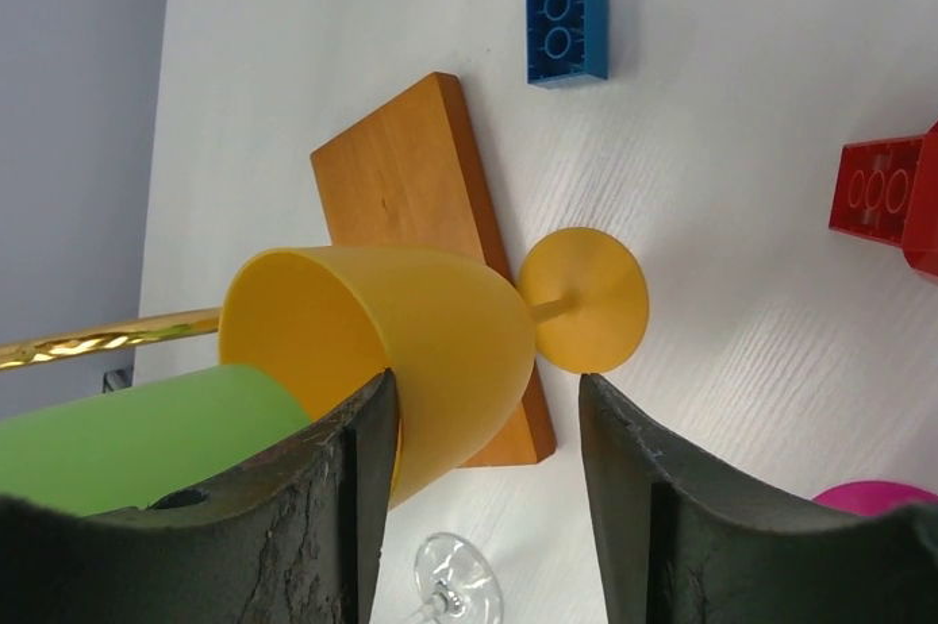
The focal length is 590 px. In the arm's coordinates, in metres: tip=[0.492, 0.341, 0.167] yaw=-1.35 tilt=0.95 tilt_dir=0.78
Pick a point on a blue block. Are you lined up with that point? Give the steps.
Blue block: at (577, 46)
Where the gripper would land if it went straight down: (682, 321)
Offset right in the image ≈ -0.042 m
Offset up in the image ≈ 0.120 m
Image right, in the arm's axes = (cos(yaw), sin(yaw)) = (cos(-1.35), sin(-1.35)) = (0.219, -0.976)
Image up, in the arm's axes = (-sin(yaw), cos(yaw)) = (0.976, 0.219)
Move = offset right * image right + offset up * image up = -0.042 * (0.219, -0.976) + 0.120 * (0.976, 0.219) = (0.108, 0.067) m
Target = tip + move = (0.492, 0.341) + (0.108, 0.067) = (0.600, 0.408) m
Distance to move = sqrt(0.108^2 + 0.067^2) = 0.127 m
Lined up (within 0.02 m)? 0.127 >= 0.02, so no
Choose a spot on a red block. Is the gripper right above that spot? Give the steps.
Red block: at (935, 191)
Where the gripper would land if it went straight down: (682, 321)
Offset right in the image ≈ 0.090 m
Offset up in the image ≈ 0.050 m
Image right, in the arm's axes = (cos(yaw), sin(yaw)) = (cos(-1.35), sin(-1.35)) = (0.219, -0.976)
Image up, in the arm's axes = (-sin(yaw), cos(yaw)) = (0.976, 0.219)
Move = offset right * image right + offset up * image up = 0.090 * (0.219, -0.976) + 0.050 * (0.976, 0.219) = (0.069, -0.077) m
Target = tip + move = (0.492, 0.341) + (0.069, -0.077) = (0.561, 0.264) m
Distance to move = sqrt(0.069^2 + (-0.077)^2) = 0.103 m
Lined up (within 0.02 m)? 0.103 >= 0.02, so no
